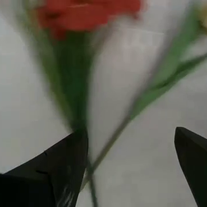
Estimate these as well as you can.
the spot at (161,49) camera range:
18 cm
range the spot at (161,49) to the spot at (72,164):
15 cm
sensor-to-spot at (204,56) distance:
18 cm
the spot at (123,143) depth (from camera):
19 cm
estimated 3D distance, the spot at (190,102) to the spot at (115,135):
9 cm
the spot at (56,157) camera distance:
7 cm
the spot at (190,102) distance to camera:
19 cm
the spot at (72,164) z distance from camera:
8 cm
